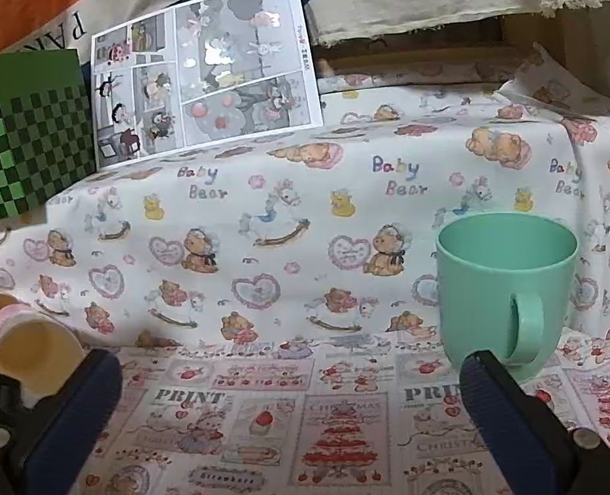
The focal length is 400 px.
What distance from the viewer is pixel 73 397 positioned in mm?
76

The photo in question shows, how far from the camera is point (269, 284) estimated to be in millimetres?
286

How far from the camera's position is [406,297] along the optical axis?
0.286 meters

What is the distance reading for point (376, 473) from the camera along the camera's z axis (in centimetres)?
18.5

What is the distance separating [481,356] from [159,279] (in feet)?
0.851

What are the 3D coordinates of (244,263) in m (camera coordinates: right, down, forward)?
(-0.042, 0.011, 0.279)

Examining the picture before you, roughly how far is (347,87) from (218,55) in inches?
4.87

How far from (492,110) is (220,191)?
0.721ft

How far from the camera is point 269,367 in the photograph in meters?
0.285

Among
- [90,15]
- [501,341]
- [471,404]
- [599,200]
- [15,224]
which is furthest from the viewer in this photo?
[90,15]

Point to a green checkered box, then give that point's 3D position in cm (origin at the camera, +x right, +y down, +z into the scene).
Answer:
(1, 136), at (-23.1, -8.3, 23.4)

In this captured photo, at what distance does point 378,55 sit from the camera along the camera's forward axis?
0.340 metres

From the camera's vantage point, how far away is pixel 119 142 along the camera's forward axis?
352mm

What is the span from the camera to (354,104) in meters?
0.339

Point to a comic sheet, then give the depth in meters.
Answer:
(207,64), 0.338 meters

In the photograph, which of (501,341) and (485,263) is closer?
(501,341)

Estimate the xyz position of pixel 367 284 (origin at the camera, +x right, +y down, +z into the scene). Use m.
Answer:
(0.044, 0.026, 0.282)

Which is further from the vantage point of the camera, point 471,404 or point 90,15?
point 90,15

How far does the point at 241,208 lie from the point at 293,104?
5.12 inches
